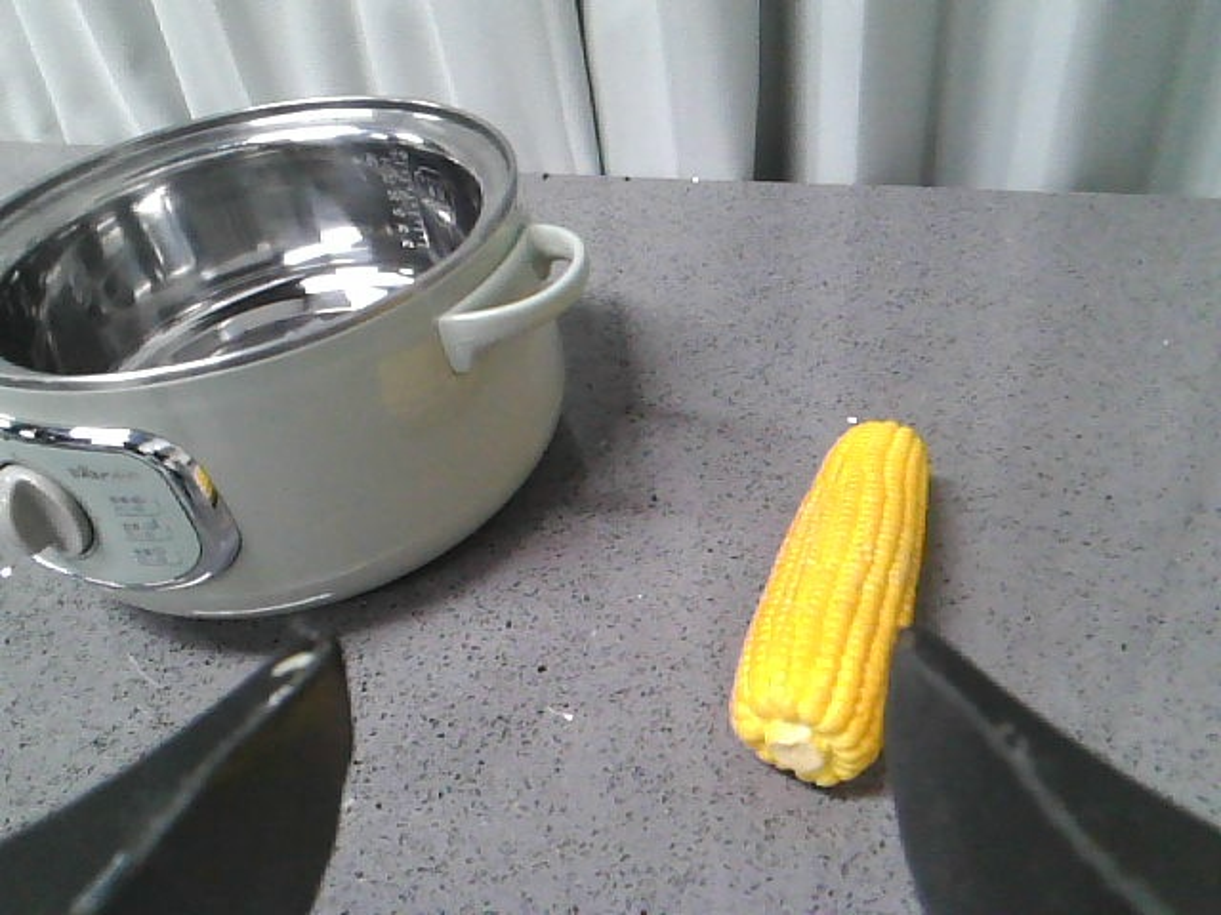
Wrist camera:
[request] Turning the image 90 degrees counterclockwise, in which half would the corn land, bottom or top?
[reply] Top
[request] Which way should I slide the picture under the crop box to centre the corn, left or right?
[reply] Left
